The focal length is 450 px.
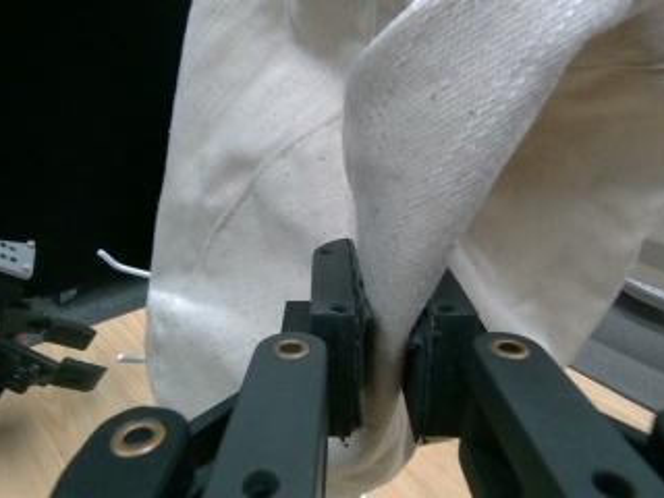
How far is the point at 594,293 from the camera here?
155mm

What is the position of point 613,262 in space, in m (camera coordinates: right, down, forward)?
(0.093, 0.004, 0.149)

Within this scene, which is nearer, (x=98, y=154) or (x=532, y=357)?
(x=532, y=357)

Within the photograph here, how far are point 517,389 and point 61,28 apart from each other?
1.356m

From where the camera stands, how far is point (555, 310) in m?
0.160

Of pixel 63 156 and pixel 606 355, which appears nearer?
pixel 63 156

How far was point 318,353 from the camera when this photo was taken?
0.226 feet

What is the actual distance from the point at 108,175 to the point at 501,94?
4.740ft

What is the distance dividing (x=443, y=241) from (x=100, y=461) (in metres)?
0.060

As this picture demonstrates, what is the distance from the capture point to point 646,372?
1410mm

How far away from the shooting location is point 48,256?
131.2 cm

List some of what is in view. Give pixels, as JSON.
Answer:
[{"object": "cap", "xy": [517, 156]}]

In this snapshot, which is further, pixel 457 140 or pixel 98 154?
pixel 98 154

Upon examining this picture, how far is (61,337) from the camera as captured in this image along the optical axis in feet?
1.373

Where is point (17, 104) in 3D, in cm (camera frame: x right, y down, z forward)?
(-77.0, -35.4, 109.8)

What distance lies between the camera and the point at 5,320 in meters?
0.366

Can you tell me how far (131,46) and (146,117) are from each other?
0.641 ft

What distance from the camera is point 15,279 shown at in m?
0.337
